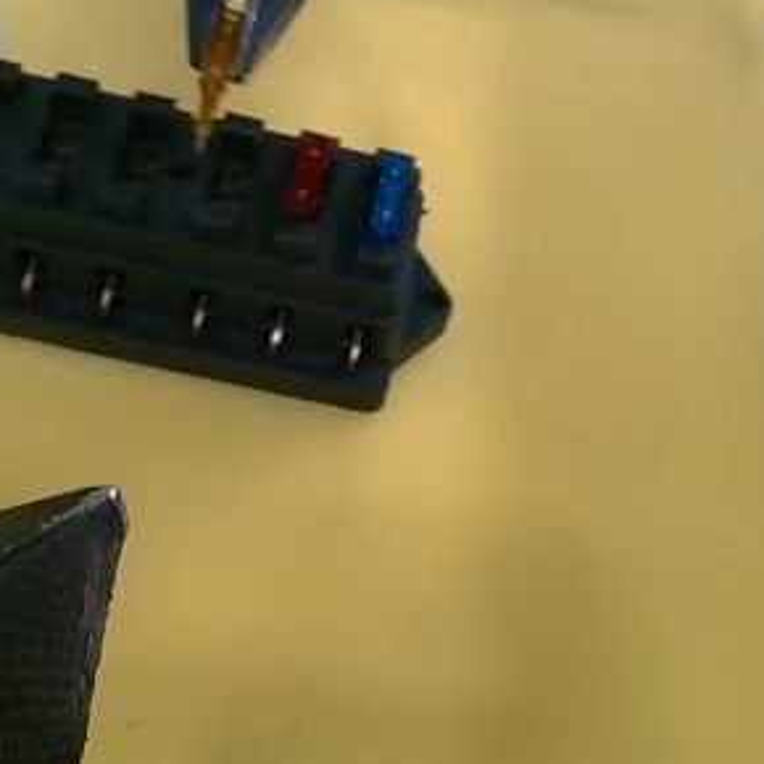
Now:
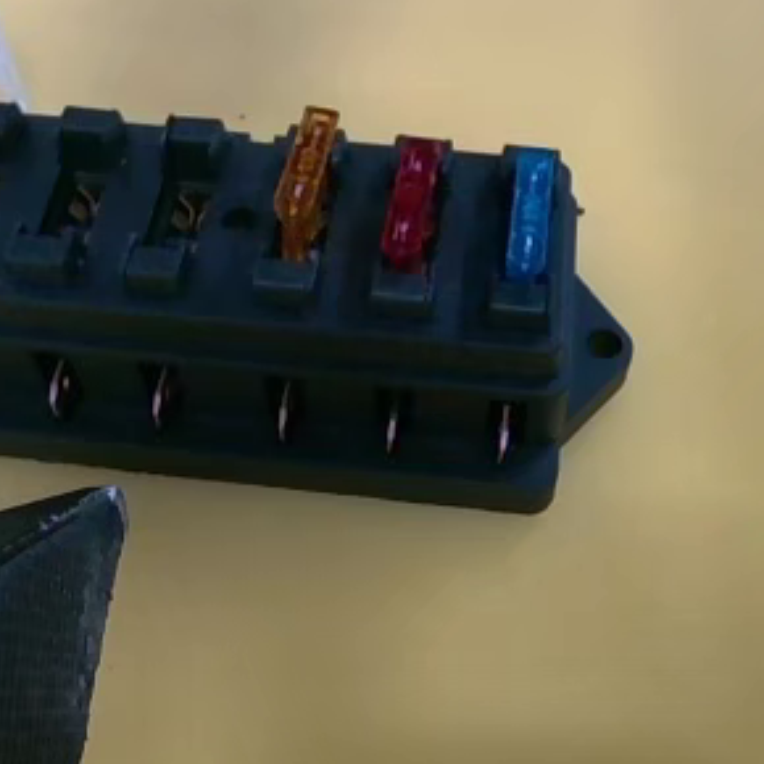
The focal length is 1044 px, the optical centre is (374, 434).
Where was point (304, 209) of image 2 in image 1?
[233, 172]
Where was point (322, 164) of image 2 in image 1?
[248, 143]
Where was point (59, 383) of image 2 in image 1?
[32, 274]
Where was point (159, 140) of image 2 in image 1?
[128, 108]
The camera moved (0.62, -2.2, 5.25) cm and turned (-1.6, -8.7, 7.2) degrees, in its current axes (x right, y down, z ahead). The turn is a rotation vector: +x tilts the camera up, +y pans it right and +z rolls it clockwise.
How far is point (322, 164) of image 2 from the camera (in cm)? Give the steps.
In image 1: (248, 143)
Lens distortion: small
With the camera's turn undone = (248, 143) rotated by (1.6, 8.7, -7.2) degrees = (369, 122)
Shift in x = 369 - 322 = 47 px
Pixels from centre = 369 - 374 = -5 px
Depth = (focal length × move right - pixels from centre × move ahead) / shift = (1044 × 0.62 - (-5) × 5.25) / 47 = (647.28 - (-26.25)) / 47 = 673.53 / 47 = 14.3 cm
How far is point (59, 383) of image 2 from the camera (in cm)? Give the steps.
In image 1: (32, 274)
Lens distortion: small
With the camera's turn undone = (32, 274) rotated by (1.6, 8.7, -7.2) degrees = (181, 284)
Shift in x = 181 - 59 = 122 px
Pixels from centre = 181 - 374 = -193 px
Depth = (focal length × move right - pixels from centre × move ahead) / shift = (1044 × 0.62 - (-193) × 5.25) / 122 = (647.28 - (-1013.25)) / 122 = 1660.53 / 122 = 13.6 cm
